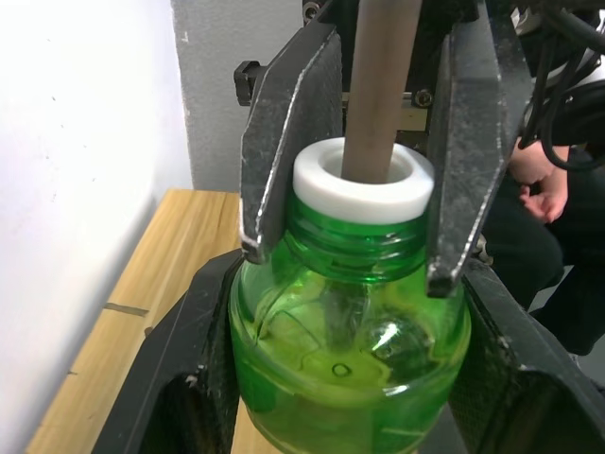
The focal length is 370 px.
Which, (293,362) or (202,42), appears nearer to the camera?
(293,362)

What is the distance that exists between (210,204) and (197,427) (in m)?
0.49

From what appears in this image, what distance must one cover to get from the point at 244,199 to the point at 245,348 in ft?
0.09

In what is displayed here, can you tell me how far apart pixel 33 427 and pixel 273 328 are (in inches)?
13.20

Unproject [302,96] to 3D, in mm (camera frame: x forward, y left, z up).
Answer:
(67, 0, 23)

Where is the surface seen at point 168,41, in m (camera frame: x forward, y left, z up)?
(0.543, 0.195, 0.272)

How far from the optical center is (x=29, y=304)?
280 mm

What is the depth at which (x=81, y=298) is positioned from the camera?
13.72 inches

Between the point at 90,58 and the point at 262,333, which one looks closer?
the point at 262,333

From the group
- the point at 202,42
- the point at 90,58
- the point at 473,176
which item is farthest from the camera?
the point at 202,42

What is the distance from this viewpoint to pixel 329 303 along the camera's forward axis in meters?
0.06

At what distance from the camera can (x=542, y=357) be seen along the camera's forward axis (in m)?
0.06

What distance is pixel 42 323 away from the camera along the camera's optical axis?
11.57 inches

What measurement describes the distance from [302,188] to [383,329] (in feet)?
0.09

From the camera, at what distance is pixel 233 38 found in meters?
0.58

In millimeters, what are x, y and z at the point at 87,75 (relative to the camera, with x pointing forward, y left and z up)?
(345, 201, 141)

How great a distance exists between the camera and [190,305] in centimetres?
6.8

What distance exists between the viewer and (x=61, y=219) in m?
0.32

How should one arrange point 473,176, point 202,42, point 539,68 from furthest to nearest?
point 202,42, point 539,68, point 473,176

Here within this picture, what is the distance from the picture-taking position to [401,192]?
5.5 centimetres

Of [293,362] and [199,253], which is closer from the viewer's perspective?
[293,362]

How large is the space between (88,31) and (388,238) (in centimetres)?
40.3
